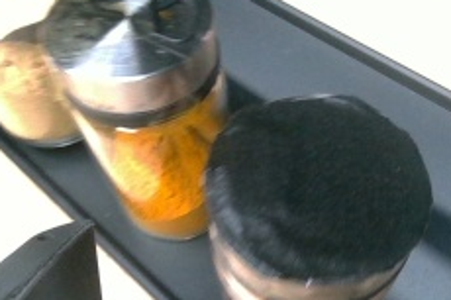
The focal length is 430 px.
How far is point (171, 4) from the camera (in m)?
0.127
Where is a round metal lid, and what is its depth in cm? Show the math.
Pixel: (128, 42)
Edge pixels: (50, 54), (213, 29)
Apparent span = sqrt((213 - 50)^2 + (54 - 29)^2) = 165 px
Real span: about 4.7 cm
Distance from the camera = focal length * real span / apparent span = 430 * 4.7 / 165 = 12.2 cm
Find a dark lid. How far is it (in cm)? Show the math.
Pixel: (320, 183)
Edge pixels: (206, 189), (430, 189)
Apparent span = 430 - 206 = 224 px
Real span: about 5.2 cm
Distance from the camera = focal length * real span / apparent span = 430 * 5.2 / 224 = 10.0 cm
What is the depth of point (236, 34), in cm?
29.5
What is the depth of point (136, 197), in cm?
17.4
